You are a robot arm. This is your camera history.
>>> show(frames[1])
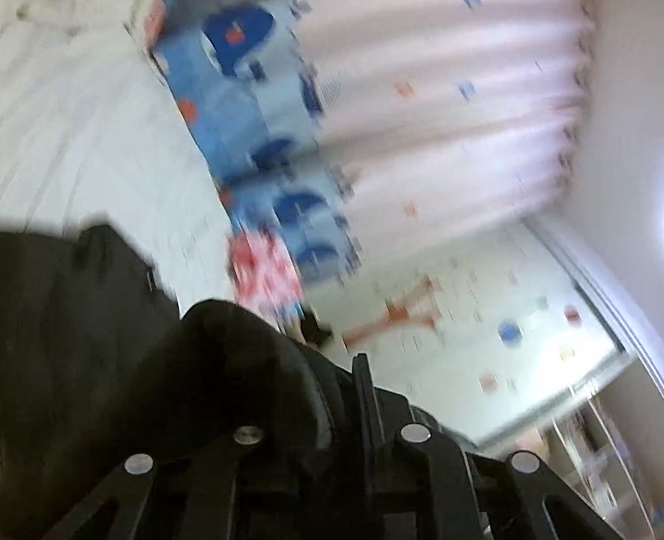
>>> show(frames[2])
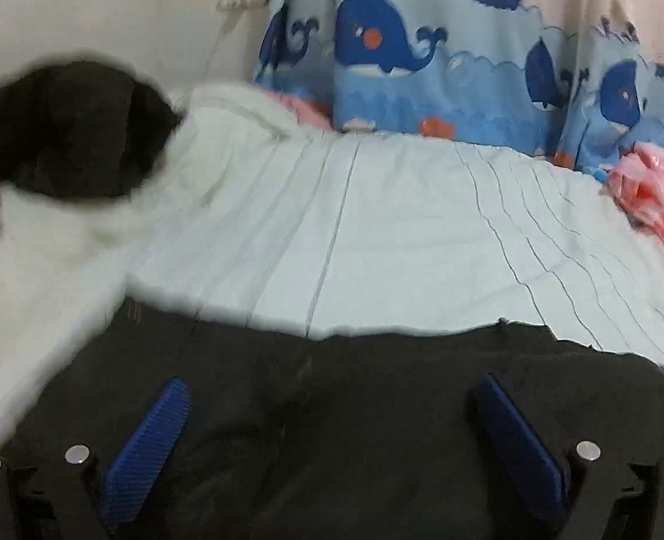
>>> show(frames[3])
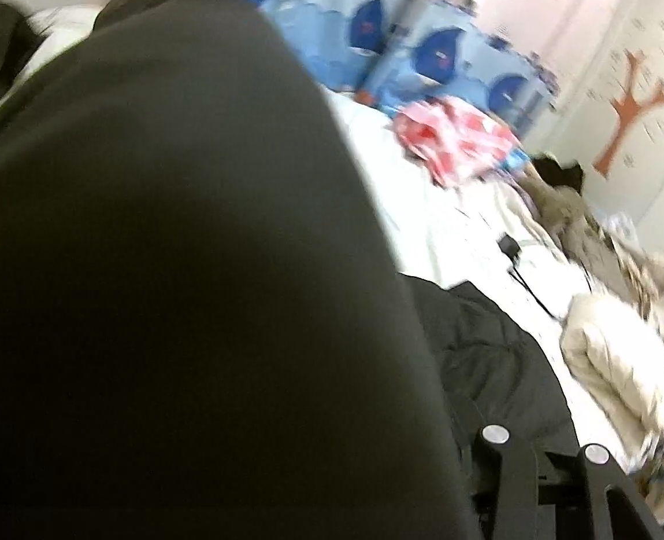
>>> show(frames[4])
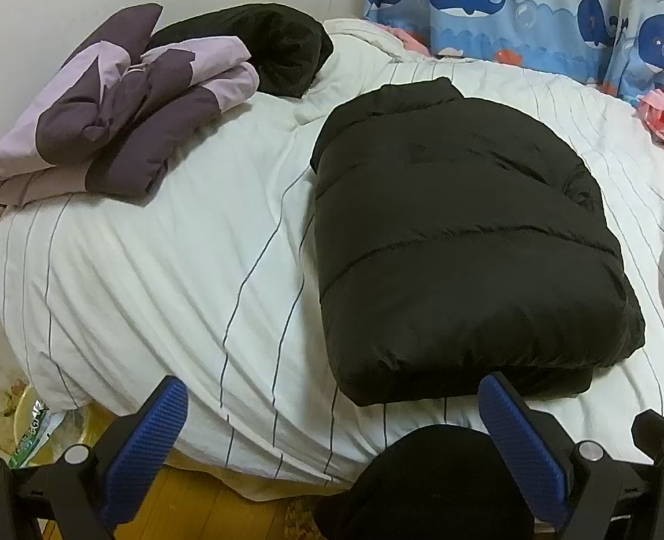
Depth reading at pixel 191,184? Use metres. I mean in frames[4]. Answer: Looks like 0.39 m.
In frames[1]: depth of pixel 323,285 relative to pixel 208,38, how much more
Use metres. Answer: My estimate is 1.39 m.
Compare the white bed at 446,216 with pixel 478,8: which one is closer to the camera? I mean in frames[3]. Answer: The white bed at 446,216 is nearer the lens.
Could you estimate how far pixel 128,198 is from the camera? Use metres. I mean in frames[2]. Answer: Pixel 128,198 sits about 0.51 m away.
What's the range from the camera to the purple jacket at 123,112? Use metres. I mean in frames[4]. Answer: Approximately 0.29 m.
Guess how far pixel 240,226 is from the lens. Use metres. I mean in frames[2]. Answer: Somewhere near 0.50 m.
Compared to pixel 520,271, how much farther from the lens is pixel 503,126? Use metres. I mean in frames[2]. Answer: By about 0.42 m.
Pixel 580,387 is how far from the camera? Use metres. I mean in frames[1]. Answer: 1.61 m, roughly.
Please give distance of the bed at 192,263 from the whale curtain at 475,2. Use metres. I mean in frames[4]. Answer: Just about 1.16 m.
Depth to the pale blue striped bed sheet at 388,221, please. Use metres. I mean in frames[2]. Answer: 0.52 m.
